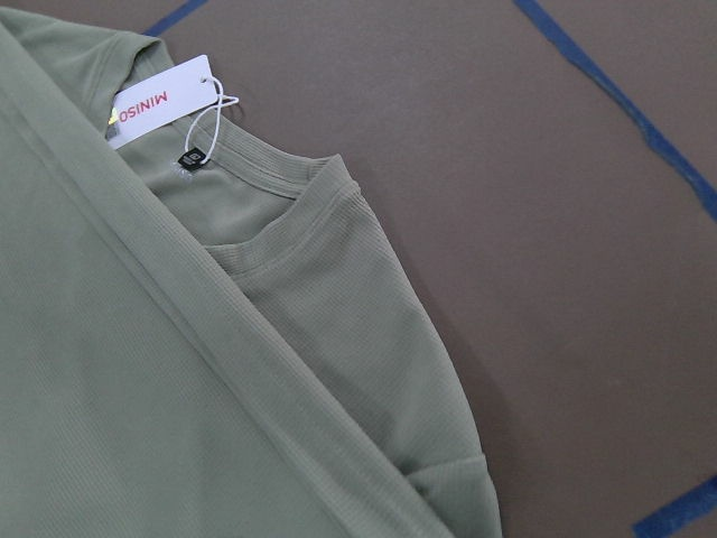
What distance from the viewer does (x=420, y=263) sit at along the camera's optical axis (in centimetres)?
27.1

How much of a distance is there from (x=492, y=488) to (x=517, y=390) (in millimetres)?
46

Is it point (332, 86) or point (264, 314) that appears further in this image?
point (332, 86)

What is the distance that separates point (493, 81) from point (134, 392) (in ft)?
0.867

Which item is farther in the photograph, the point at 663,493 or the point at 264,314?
the point at 264,314

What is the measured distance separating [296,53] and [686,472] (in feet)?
0.996

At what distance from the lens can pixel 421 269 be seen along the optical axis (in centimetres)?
27.0

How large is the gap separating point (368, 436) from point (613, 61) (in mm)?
235

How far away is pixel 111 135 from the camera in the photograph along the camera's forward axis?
0.340 meters

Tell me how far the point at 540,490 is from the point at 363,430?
0.277 ft

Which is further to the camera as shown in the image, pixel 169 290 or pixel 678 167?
pixel 169 290

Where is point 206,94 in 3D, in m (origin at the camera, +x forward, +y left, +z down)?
(0.330, 0.098, -0.110)

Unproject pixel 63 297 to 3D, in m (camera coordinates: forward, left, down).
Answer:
(0.313, 0.180, 0.018)

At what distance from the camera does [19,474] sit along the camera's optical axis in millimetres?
289

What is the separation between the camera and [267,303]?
0.285m

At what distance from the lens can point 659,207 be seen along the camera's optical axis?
9.95 inches

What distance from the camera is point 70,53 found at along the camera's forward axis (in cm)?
35.3

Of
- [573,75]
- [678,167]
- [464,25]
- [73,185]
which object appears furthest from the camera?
[73,185]

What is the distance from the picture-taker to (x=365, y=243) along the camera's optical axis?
28.1 cm

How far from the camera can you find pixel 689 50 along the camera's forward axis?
10.58 inches

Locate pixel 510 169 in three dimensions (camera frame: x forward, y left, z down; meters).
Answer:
(0.274, -0.080, -0.052)

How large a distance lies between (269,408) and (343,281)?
7.6cm

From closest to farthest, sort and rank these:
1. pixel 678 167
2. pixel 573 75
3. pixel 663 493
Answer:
pixel 663 493 → pixel 678 167 → pixel 573 75
